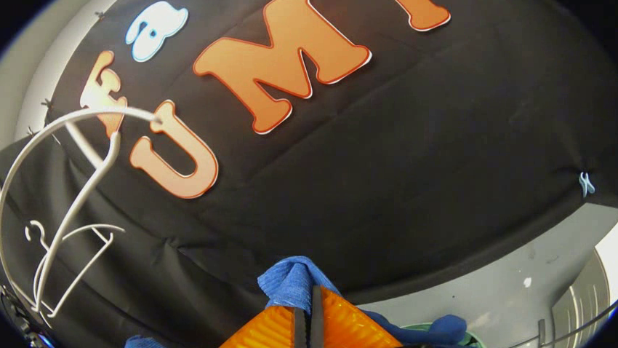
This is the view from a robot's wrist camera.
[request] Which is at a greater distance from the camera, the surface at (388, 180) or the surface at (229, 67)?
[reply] surface at (388, 180)
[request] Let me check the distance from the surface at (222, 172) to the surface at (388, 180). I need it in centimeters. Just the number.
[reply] 49.6
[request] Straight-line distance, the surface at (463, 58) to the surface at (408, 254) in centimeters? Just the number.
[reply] 81.0
